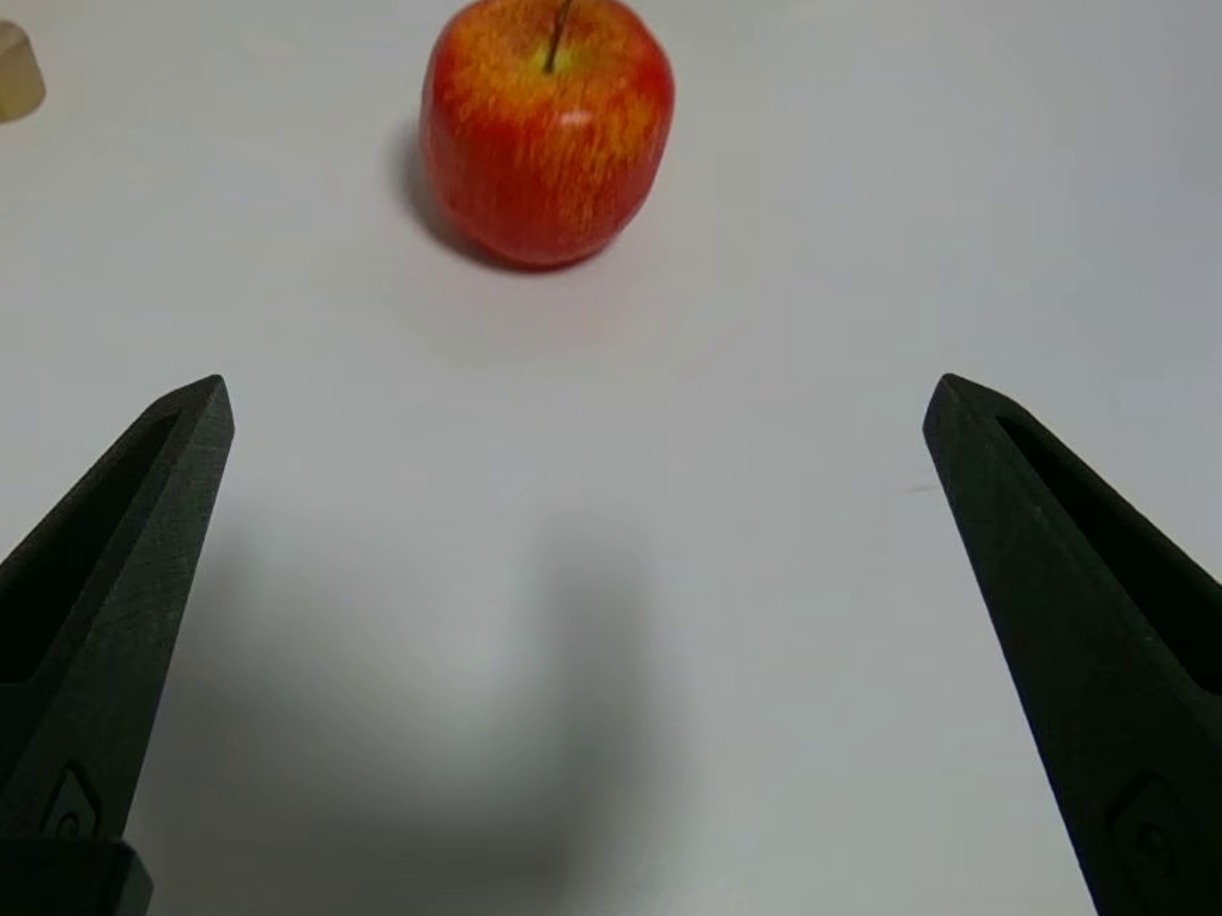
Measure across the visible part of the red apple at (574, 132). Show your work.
Real size: about 7.4 cm
Opposite edges: (422, 95), (663, 155)
Size in pixels = sqrt((663 - 422)^2 + (155 - 95)^2) = 248 px
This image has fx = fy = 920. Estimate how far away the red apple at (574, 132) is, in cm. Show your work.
Depth = focal length * real size / size in pixels = 920 * 7.4 / 248 = 27.5 cm
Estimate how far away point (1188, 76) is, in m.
0.439
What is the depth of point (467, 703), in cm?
22.5
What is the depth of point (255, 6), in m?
0.379
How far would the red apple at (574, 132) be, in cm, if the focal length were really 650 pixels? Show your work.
Depth = focal length * real size / size in pixels = 650 * 7.4 / 248 = 19.4 cm
